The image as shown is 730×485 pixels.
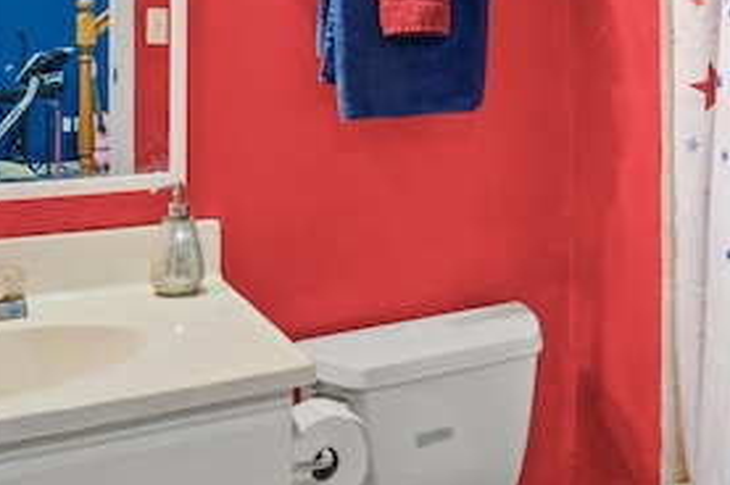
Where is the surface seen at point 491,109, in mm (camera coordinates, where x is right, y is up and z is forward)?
(275, 289, 2051)

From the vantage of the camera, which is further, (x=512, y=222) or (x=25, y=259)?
(x=512, y=222)

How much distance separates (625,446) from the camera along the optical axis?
2029 mm

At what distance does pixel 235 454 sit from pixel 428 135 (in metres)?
0.90

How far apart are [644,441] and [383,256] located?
26.2 inches

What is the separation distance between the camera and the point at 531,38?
6.75 ft

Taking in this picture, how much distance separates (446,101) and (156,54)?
0.54 metres

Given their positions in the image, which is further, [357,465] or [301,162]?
[301,162]

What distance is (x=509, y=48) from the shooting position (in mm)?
2043

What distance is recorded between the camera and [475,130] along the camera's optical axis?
80.5 inches

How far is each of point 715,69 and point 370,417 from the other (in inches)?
34.1

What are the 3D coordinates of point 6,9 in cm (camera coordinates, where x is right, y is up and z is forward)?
(-59, 39, 170)

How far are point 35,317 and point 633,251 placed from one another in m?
1.12

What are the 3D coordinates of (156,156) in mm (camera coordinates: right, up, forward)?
(-367, 159, 1812)

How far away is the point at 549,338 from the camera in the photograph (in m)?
2.18

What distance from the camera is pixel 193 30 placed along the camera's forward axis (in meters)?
1.81

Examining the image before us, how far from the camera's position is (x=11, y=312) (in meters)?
1.64

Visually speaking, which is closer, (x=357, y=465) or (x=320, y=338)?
(x=357, y=465)

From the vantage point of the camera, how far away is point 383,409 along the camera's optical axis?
1.75 metres

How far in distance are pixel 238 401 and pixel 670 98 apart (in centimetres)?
99

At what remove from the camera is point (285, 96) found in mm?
1895
